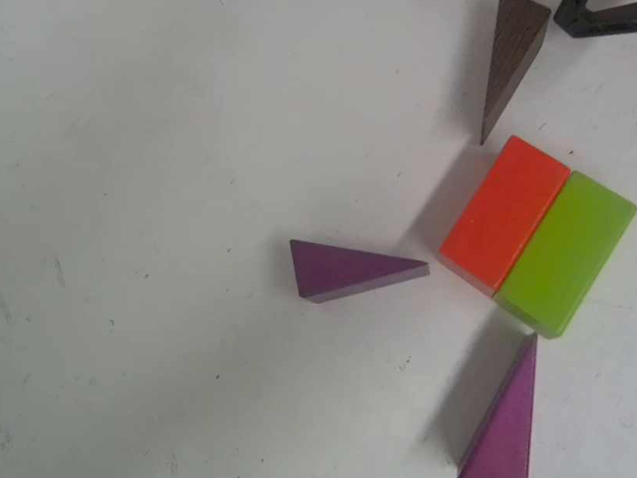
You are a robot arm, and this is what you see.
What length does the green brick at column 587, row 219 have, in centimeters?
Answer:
Approximately 6.2 cm.
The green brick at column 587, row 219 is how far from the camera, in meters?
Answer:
About 0.216 m.
